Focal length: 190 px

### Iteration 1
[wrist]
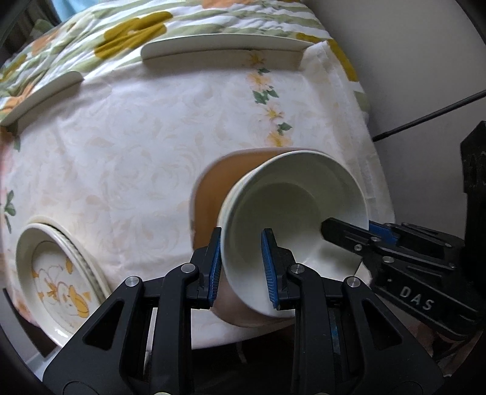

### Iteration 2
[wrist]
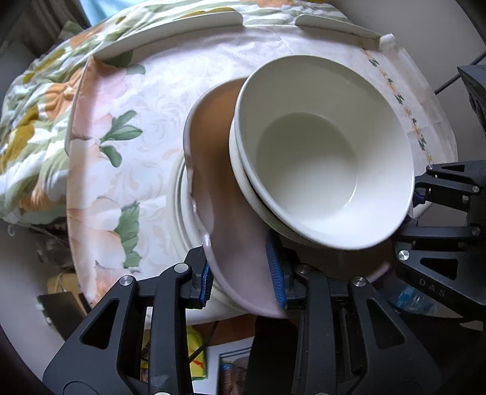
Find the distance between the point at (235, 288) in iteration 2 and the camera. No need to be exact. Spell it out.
eight centimetres
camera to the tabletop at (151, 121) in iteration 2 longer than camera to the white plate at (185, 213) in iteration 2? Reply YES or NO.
YES
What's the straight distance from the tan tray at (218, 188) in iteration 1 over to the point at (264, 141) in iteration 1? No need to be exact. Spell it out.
eleven centimetres
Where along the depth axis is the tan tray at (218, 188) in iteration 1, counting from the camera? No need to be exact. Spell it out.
fourteen centimetres
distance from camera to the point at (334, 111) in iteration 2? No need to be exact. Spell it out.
twelve centimetres
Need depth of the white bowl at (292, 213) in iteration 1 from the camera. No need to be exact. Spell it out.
fifteen centimetres
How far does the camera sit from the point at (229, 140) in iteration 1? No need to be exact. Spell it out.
twenty-one centimetres
